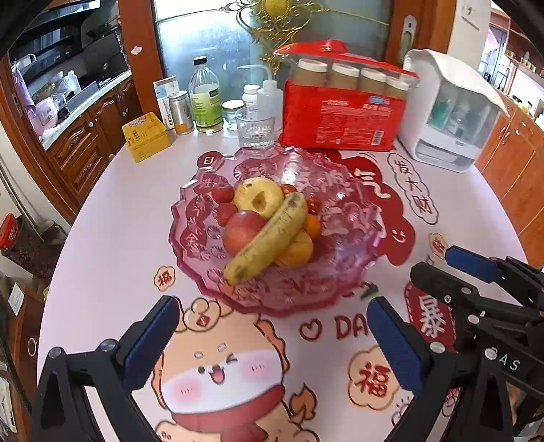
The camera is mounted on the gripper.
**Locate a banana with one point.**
(268, 240)

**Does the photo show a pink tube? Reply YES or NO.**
NO

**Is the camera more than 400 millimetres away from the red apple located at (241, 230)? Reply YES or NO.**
NO

